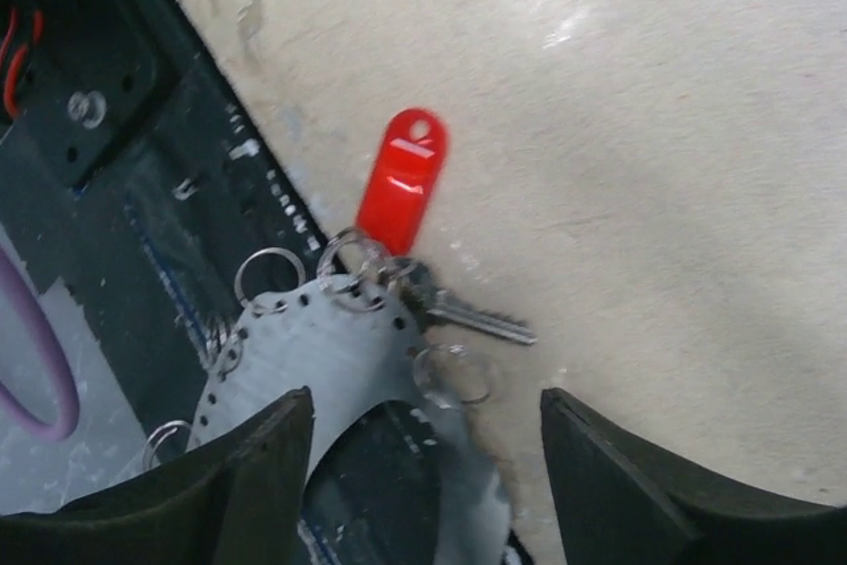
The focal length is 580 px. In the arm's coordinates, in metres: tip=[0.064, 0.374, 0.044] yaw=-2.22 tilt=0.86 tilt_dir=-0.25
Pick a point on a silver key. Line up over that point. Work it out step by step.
Silver key: at (478, 318)
Spot straight below the gripper: (469, 373)
Gap right in the picture ≈ 0.004 m
Gap up in the picture ≈ 0.018 m
Picture right, in the arm's axes = (cos(yaw), sin(yaw)) = (cos(-2.22), sin(-2.22)) = (-0.605, -0.797)
Picture up, in the arm's axes = (-sin(yaw), cos(yaw)) = (0.797, -0.605)
Move = gap right · picture right + gap up · picture up = 0.004 · (-0.605, -0.797) + 0.018 · (0.797, -0.605) = (0.012, -0.014) m
Target = tip + move = (0.064, 0.374) + (0.012, -0.014) = (0.076, 0.360) m
Length of the move = √(0.012² + (-0.014)²) = 0.018 m
Lined up to begin with (within 0.02 m)? 0.018 < 0.02, so yes
